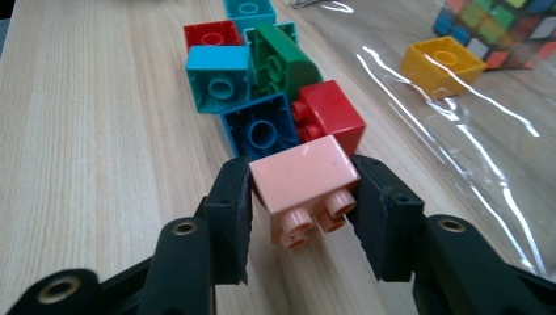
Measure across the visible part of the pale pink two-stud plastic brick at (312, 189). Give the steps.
Real size ~ 2.7 cm
Endpoints: (265, 207), (357, 174)
Size in the image = sqrt((357 - 265)**2 + (207 - 174)**2) = 98 px
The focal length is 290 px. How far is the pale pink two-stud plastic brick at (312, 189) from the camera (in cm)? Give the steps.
Depth = focal length * real size / size in the image = 290 * 2.7 / 98 = 8.0 cm
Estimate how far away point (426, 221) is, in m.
0.067
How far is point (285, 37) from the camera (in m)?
0.132
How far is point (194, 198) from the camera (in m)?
0.134
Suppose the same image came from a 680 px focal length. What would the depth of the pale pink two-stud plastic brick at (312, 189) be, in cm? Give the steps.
Depth = focal length * real size / size in the image = 680 * 2.7 / 98 = 18.7 cm
